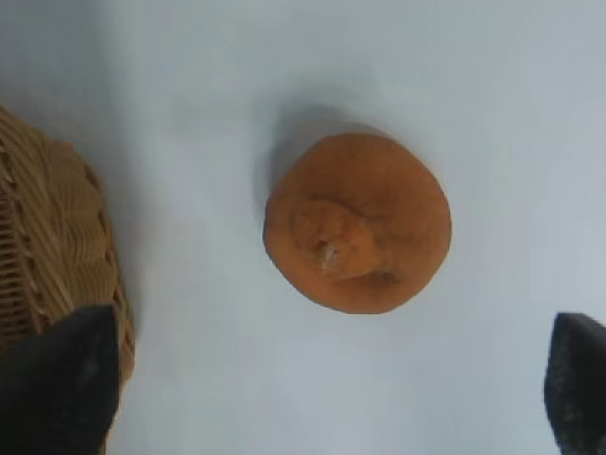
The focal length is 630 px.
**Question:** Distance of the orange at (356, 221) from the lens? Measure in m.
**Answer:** 0.257

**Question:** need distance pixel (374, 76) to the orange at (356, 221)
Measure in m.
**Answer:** 0.083

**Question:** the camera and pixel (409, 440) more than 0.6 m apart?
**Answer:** no

